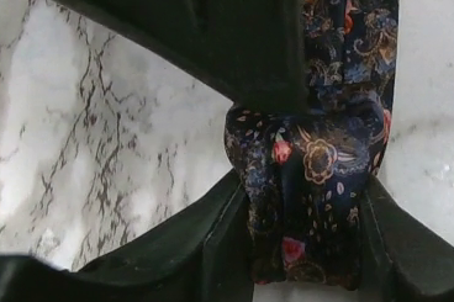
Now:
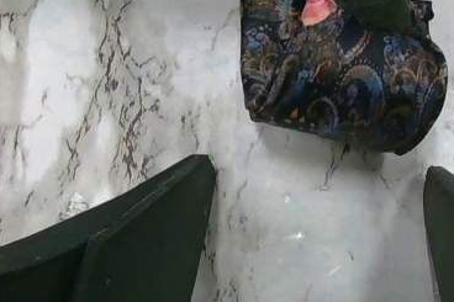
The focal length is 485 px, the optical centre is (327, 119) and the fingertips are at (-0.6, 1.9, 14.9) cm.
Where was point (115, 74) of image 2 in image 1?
[94, 109]
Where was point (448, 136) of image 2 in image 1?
[427, 183]
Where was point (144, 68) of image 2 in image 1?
[124, 104]
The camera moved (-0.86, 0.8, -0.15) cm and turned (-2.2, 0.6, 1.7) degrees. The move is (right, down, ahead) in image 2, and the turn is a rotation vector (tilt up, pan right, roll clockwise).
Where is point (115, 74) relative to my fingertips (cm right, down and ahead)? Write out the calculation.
In image 1: (94, 109)
Lens distortion: small
Without the rotation = (94, 109) rotated by (2.2, -0.6, -1.7) degrees = (87, 97)
Disparity in x = 87 - 115 = -28 px
Pixels from centre = 87 - 327 = -240 px
Depth = (focal length * move right - pixels from centre * move ahead) / disparity = (485 * (-0.86) - (-240) * (-0.15)) / (-28) = (-417.1 - 36) / (-28) = -453.1 / (-28) = 16.2 cm
Right of the camera = (x - centre x) * depth / focal length = (115 - 327) * 16.2 / 485 = -7.1 cm
Down from the camera = (y - centre y) * depth / focal length = (74 - 119) * 16.2 / 485 = -1.5 cm
From the fingertips = (right, down, depth) - fingertips = (-7.1, -1.5, 16.2) - (-0.6, 1.9, 14.9) = (-6.5, -3.4, 1.3) cm
Would the fingertips close on that exact spot? no
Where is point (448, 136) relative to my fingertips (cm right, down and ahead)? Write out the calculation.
In image 1: (427, 183)
Lens distortion: small
Without the rotation = (427, 183) rotated by (2.2, -0.6, -1.7) degrees = (423, 161)
Disparity in x = 423 - 448 = -25 px
Pixels from centre = 423 - 327 = 96 px
Depth = (focal length * move right - pixels from centre * move ahead) / disparity = (485 * (-0.86) - 96 * (-0.15)) / (-25) = (-417.1 - (-14.4)) / (-25) = -402.7 / (-25) = 16.1 cm
Right of the camera = (x - centre x) * depth / focal length = (448 - 327) * 16.1 / 485 = 4.0 cm
Down from the camera = (y - centre y) * depth / focal length = (136 - 119) * 16.1 / 485 = 0.6 cm
From the fingertips = (right, down, depth) - fingertips = (4.0, 0.6, 16.1) - (-0.6, 1.9, 14.9) = (4.6, -1.3, 1.2) cm
Would the fingertips close on that exact spot? no
